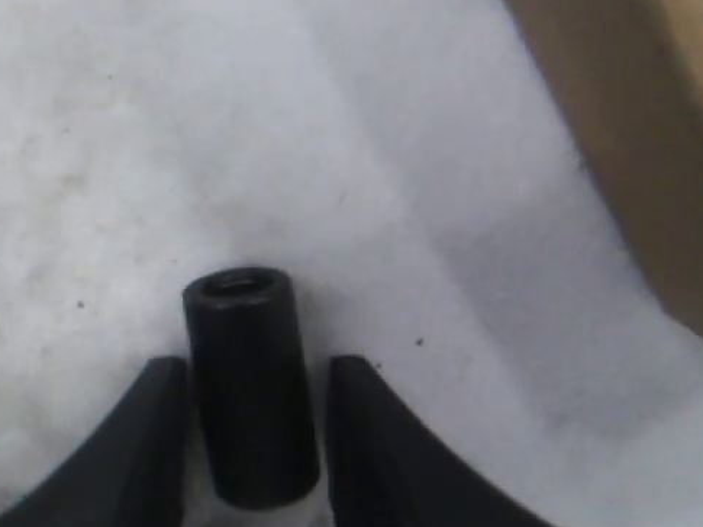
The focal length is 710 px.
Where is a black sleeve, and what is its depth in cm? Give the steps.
Pixel: (245, 346)
Opposite edges: (234, 269), (268, 506)
Size in pixels = sqrt((268 - 234)**2 + (506 - 269)**2) = 239 px
True size ~ 3.7 cm
Distance from the camera = focal length * true size / size in pixels = 710 * 3.7 / 239 = 11.0 cm
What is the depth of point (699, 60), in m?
0.080
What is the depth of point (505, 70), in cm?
11.7
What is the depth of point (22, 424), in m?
0.119
